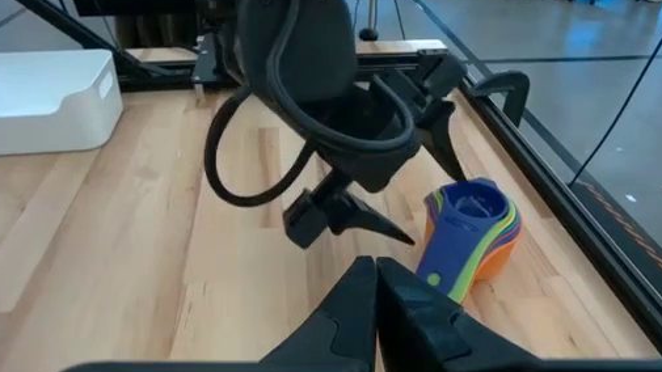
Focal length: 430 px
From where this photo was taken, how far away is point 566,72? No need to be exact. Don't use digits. nine feet
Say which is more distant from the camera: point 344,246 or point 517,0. point 517,0
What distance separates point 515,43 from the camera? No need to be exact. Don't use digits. ten feet
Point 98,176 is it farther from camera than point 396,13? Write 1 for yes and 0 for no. 0
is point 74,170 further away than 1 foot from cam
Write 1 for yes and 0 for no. 1
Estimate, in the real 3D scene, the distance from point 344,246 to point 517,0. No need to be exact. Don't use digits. fifteen feet
